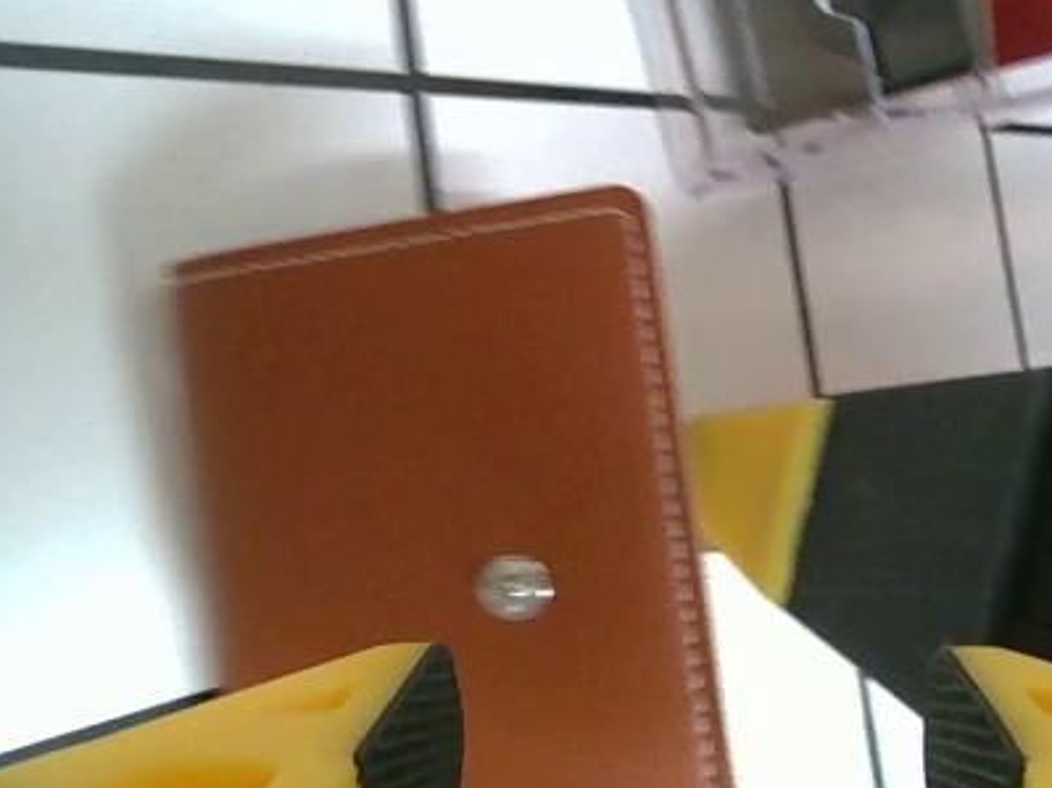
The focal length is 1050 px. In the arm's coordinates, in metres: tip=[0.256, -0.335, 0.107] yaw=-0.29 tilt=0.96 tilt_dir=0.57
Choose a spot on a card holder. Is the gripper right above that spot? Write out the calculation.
Card holder: pixel (433, 441)
Going straight down, the gripper lands at: (323, 634)
Offset right in the picture ~ 0.008 m
Offset up in the picture ~ 0.027 m
Picture right, in the arm's axes = (cos(yaw), sin(yaw)) = (cos(-0.29), sin(-0.29)) = (0.958, -0.286)
Picture up, in the arm's axes = (-sin(yaw), cos(yaw)) = (0.286, 0.958)
Move = offset right * picture right + offset up * picture up = 0.008 * (0.958, -0.286) + 0.027 * (0.286, 0.958) = (0.015, 0.024) m
Goal = tip + move = (0.256, -0.335) + (0.015, 0.024) = (0.271, -0.311) m
Distance to move = sqrt(0.015**2 + 0.024**2) = 0.028 m
Lined up (within 0.02 m)? 0.028 >= 0.02, so no
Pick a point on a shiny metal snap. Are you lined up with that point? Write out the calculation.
Shiny metal snap: pixel (518, 589)
Going straight down, the gripper lands at: (323, 634)
Offset right in the picture ~ 0.017 m
Offset up in the picture ~ 0.007 m
Picture right, in the arm's axes = (cos(yaw), sin(yaw)) = (cos(-0.29), sin(-0.29)) = (0.958, -0.286)
Picture up, in the arm's axes = (-sin(yaw), cos(yaw)) = (0.286, 0.958)
Move = offset right * picture right + offset up * picture up = 0.017 * (0.958, -0.286) + 0.007 * (0.286, 0.958) = (0.018, 0.002) m
Goal = tip + move = (0.256, -0.335) + (0.018, 0.002) = (0.274, -0.333) m
Distance to move = sqrt(0.018**2 + 0.002**2) = 0.018 m
Lined up (within 0.02 m)? 0.018 < 0.02, so yes
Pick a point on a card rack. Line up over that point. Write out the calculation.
Card rack: pixel (723, 112)
Going straight down, the gripper lands at: (323, 634)
Offset right in the picture ~ 0.096 m
Offset up in the picture ~ 0.110 m
Picture right, in the arm's axes = (cos(yaw), sin(yaw)) = (cos(-0.29), sin(-0.29)) = (0.958, -0.286)
Picture up, in the arm's axes = (-sin(yaw), cos(yaw)) = (0.286, 0.958)
Move = offset right * picture right + offset up * picture up = 0.096 * (0.958, -0.286) + 0.110 * (0.286, 0.958) = (0.123, 0.078) m
Goal = tip + move = (0.256, -0.335) + (0.123, 0.078) = (0.379, -0.257) m
Distance to move = sqrt(0.123**2 + 0.078**2) = 0.146 m
Lined up already (within 0.02 m)? 0.146 >= 0.02, so no
